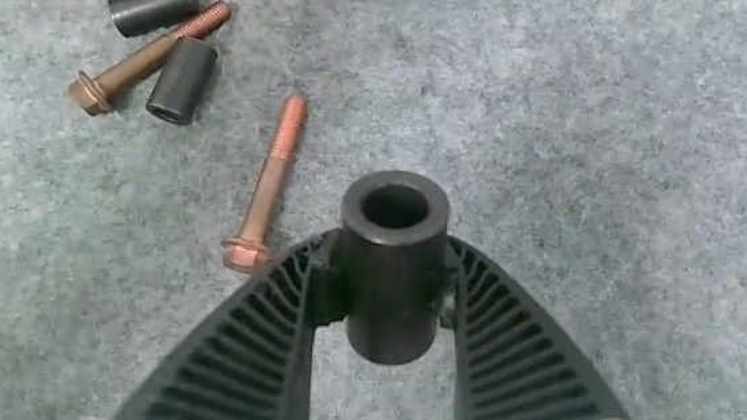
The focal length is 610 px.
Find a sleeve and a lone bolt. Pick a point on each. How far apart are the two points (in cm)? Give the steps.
Sleeve: pixel (392, 318), depth ≈ 11.7 cm
Lone bolt: pixel (264, 183), depth ≈ 24.2 cm
Gap across the image ≈ 6.1 cm
Depth gap = 24.2 - 11.7 = 12.5 cm
Straight-line distance = √(gap across the image² + depth gap²) = √(6.1² + 12.5²) = 13.9 cm
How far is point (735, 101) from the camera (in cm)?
26.2
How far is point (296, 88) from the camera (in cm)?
26.8
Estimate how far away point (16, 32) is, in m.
0.281
